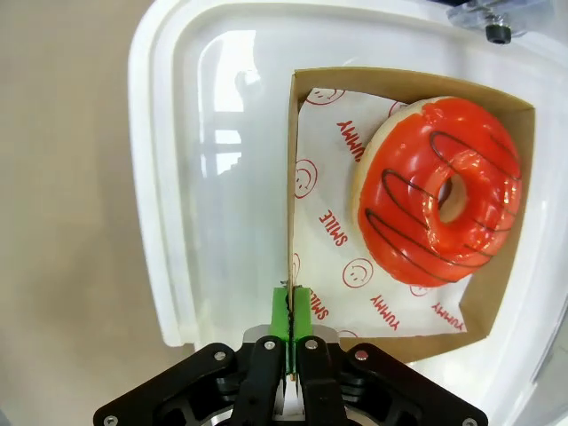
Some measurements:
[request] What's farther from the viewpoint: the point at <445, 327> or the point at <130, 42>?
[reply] the point at <445, 327>
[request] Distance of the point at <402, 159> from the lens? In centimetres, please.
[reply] around 12.5cm
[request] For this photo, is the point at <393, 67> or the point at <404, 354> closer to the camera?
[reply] the point at <393, 67>
